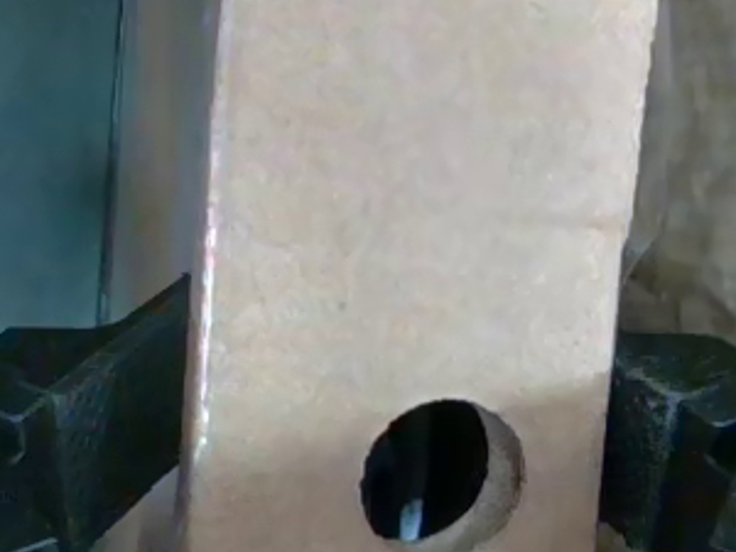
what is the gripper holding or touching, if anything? a brown cardboard box
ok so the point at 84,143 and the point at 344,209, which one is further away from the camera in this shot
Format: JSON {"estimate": "point at 84,143"}
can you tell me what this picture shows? a close-up of a brown cardboard box with a round hole in it, between two black gripper fingers.
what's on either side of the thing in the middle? there's a black gripper finger on each side of the brown cardboard piece.
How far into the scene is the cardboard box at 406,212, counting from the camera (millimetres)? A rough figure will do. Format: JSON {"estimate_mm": 122}
